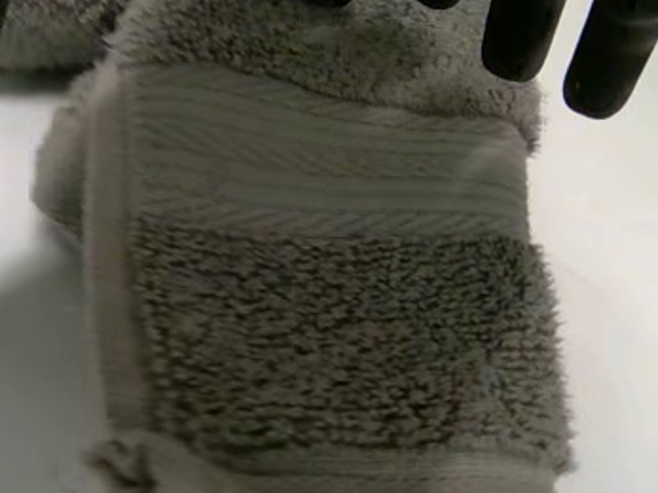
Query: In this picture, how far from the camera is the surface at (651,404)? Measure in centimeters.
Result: Roughly 33.9 centimeters.
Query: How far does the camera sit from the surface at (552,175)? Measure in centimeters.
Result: Roughly 41.7 centimeters from the viewpoint.
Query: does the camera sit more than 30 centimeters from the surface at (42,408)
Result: No
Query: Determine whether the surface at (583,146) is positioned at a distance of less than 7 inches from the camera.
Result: No
